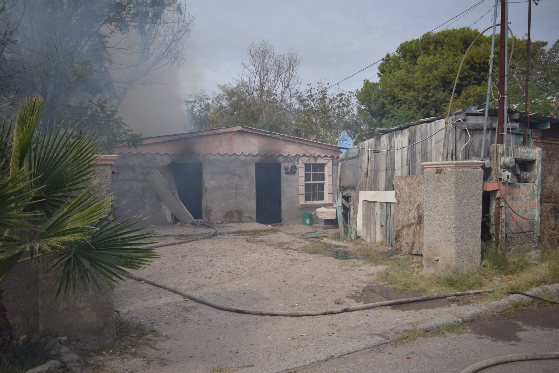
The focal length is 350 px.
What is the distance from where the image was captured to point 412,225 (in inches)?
279

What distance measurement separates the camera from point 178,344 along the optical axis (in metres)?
3.41

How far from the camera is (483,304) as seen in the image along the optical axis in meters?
4.24

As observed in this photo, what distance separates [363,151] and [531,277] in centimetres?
504

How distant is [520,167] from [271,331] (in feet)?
17.5

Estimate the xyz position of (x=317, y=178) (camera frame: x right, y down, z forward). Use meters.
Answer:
(1.50, -0.31, 13.86)

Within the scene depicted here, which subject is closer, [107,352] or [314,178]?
[107,352]

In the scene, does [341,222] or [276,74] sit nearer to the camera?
[341,222]

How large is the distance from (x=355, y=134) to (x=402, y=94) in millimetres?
7012

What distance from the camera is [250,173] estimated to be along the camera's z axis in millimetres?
12711

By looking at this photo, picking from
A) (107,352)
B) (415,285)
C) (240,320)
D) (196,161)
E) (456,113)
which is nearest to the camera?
(107,352)

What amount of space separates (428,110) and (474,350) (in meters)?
14.9

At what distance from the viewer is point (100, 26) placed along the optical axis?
11.9m

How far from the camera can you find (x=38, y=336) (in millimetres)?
3078

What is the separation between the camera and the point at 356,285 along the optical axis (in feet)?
17.9

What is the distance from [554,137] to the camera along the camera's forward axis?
7.13 meters

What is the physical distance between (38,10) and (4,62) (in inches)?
114

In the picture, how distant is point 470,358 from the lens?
2.98 m

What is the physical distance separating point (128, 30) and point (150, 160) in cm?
536

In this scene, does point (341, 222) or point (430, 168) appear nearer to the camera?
point (430, 168)

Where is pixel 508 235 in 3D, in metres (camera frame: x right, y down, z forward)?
(3.77, 0.81, 5.79)

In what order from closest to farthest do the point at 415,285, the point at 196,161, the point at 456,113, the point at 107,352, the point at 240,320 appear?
the point at 107,352
the point at 240,320
the point at 415,285
the point at 456,113
the point at 196,161

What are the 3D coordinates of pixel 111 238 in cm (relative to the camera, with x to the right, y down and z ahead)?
(-138, 43, 289)
